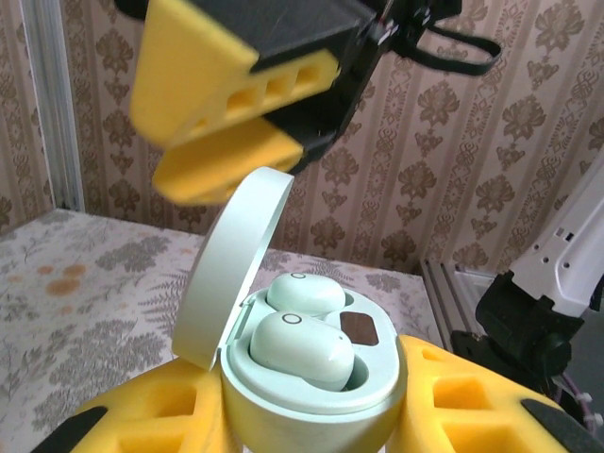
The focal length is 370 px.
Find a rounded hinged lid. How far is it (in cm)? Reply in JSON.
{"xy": [226, 274], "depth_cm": 6.1}
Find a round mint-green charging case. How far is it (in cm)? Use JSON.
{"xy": [382, 381], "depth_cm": 6.8}
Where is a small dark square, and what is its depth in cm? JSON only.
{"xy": [358, 331], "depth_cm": 8.5}
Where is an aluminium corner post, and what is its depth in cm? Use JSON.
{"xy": [46, 104], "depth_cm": 66.5}
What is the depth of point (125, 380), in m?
0.39
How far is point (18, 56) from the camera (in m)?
0.61
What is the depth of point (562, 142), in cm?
60.4
